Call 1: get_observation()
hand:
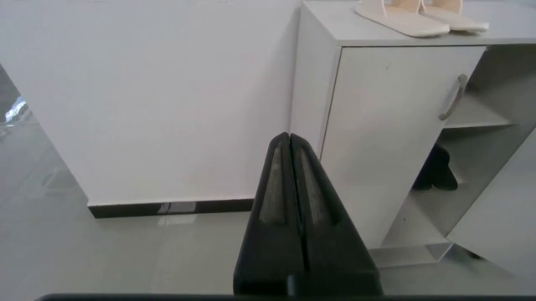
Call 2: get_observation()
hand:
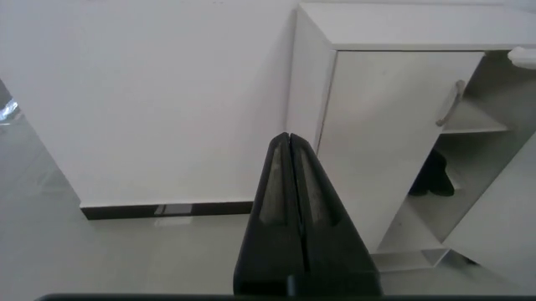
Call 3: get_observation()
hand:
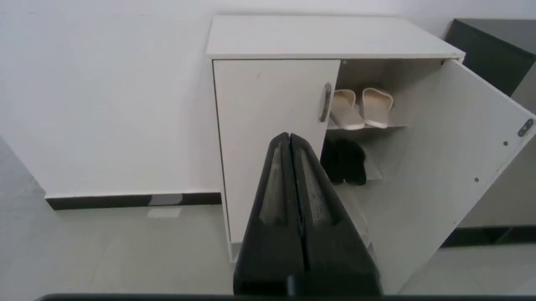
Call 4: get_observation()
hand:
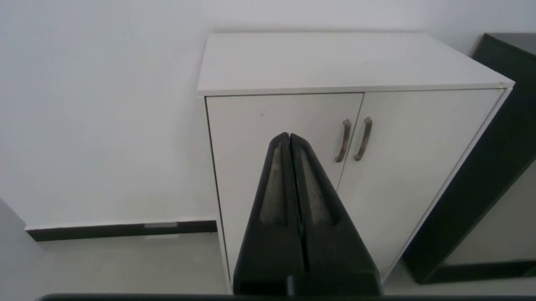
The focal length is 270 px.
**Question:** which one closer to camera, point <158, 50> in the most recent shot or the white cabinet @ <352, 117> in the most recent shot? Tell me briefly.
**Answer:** The white cabinet @ <352, 117> in the most recent shot.

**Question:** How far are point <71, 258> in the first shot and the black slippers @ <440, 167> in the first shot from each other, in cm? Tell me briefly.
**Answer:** It's about 119.4 centimeters.

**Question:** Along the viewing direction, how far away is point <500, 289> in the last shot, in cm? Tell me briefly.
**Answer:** I'd estimate 92.3 centimeters.

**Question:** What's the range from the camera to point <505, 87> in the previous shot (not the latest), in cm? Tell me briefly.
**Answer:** It's 60.8 centimeters away.

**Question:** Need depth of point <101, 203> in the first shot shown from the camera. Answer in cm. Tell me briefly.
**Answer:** Looks like 97.8 centimeters.

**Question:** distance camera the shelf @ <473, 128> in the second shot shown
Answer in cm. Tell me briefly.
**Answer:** I'd estimate 60.5 centimeters.

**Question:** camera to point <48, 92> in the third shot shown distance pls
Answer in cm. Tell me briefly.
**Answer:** Maybe 78.2 centimeters.

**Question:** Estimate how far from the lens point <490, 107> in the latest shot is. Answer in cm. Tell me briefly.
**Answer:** Approximately 47.2 centimeters.

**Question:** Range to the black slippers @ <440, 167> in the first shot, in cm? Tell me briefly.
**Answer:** It's 76.4 centimeters away.

